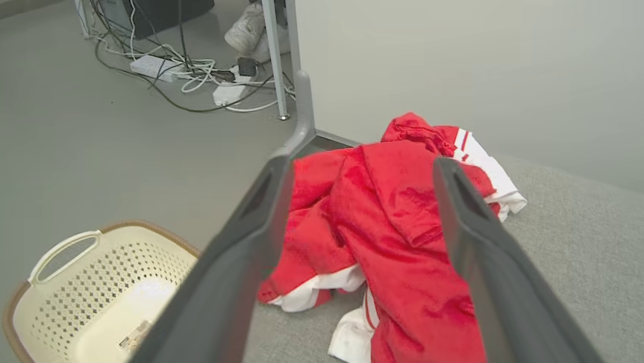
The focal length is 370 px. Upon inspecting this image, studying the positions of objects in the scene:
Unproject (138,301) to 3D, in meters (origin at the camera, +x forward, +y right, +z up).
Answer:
(0.743, -0.334, -0.218)

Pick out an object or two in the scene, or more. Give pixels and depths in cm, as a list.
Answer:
- cream perforated basket [13, 326]: 58.8 cm
- white shoe [248, 30]: 141.4 cm
- power strip [228, 95]: 134.4 cm
- garment [409, 258]: 26.1 cm

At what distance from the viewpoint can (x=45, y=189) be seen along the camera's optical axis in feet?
3.532

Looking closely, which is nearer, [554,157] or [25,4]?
[554,157]

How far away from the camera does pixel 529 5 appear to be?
1.784ft

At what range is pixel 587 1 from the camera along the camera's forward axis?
49.2 cm

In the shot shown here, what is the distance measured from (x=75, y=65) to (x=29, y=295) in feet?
4.561

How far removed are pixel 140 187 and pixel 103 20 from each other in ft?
4.283

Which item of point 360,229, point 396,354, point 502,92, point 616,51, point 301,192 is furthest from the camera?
point 502,92

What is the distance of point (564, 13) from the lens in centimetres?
52.0

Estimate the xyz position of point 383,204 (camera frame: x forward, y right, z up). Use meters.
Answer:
(0.282, 0.048, -0.018)

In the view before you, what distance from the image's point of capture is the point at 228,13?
2073mm

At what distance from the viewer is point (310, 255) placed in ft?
0.957

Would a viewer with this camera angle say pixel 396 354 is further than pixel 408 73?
No

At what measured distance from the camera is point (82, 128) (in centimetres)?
128.6

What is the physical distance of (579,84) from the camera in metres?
0.568

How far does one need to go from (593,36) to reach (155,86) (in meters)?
1.443

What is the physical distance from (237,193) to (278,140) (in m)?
0.231
